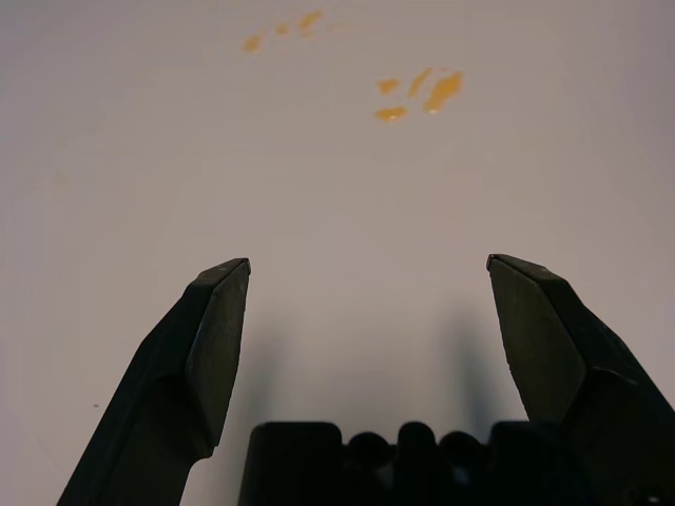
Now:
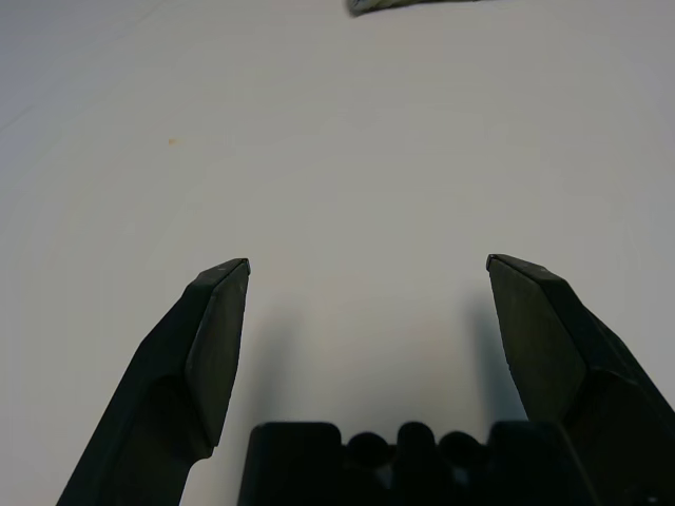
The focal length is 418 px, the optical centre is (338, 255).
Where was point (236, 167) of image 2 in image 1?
[132, 214]
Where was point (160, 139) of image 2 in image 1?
[46, 184]
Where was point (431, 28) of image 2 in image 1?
[319, 67]
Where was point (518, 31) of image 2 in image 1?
[396, 73]
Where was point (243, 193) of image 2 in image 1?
[140, 243]
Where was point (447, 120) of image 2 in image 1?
[336, 162]
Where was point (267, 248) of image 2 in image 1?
[168, 301]
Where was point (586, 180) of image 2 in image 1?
[454, 220]
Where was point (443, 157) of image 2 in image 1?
[333, 200]
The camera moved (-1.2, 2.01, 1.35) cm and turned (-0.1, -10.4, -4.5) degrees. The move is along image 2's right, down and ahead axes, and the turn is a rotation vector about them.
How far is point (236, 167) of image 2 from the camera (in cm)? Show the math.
Match in image 1: (132, 214)
Lens distortion: small
With the camera's turn undone = (132, 214) rotated by (0.1, 10.4, 4.5) degrees = (223, 204)
Shift in y = 204 - 167 = 37 px
Pixels from centre = 204 - 255 = -51 px
Depth = (focal length * move down - pixels from centre * move ahead) / shift = (418 * 2.01 - (-51) * 1.35) / 37 = (840.18 - (-68.85)) / 37 = 909.03 / 37 = 24.6 cm
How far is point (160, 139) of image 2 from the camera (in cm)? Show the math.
Match in image 1: (46, 184)
Lens distortion: small
With the camera's turn undone = (46, 184) rotated by (0.1, 10.4, 4.5) degrees = (153, 173)
Shift in y = 173 - 139 = 34 px
Pixels from centre = 173 - 255 = -82 px
Depth = (focal length * move down - pixels from centre * move ahead) / shift = (418 * 2.01 - (-82) * 1.35) / 34 = (840.18 - (-110.7)) / 34 = 950.88 / 34 = 28.0 cm
